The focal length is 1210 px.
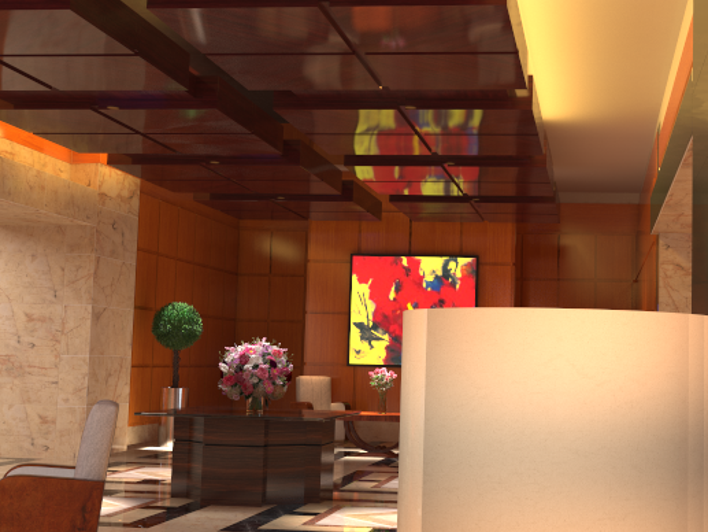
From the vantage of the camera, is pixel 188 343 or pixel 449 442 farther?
pixel 188 343

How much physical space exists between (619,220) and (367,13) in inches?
546

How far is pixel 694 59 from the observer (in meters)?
7.53

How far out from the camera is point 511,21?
7.32m

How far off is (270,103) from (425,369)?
43.3ft

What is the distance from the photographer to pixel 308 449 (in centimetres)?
1046

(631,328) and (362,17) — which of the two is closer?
(631,328)

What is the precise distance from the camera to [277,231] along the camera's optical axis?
21.5 m

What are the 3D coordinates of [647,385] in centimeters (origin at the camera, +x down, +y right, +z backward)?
(11, 28, -113)

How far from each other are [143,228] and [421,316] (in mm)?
16205

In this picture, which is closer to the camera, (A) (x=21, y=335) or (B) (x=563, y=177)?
(A) (x=21, y=335)

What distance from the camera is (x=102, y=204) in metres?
14.9

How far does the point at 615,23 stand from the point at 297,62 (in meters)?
3.29

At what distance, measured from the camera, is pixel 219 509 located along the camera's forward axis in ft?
32.5

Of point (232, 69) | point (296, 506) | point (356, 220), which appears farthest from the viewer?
point (356, 220)

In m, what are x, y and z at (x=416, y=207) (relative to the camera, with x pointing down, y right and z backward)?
(-0.78, 0.85, -16.30)

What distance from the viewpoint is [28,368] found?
14.8 meters

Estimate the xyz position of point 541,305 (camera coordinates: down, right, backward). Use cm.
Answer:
(66, 319, -2048)

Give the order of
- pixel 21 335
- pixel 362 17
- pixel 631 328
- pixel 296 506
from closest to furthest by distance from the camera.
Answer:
pixel 631 328, pixel 362 17, pixel 296 506, pixel 21 335

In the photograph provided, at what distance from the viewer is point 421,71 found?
28.4ft

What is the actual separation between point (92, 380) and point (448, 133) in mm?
6060

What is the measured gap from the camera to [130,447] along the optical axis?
16.3 metres

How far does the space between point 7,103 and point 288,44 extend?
3.63m
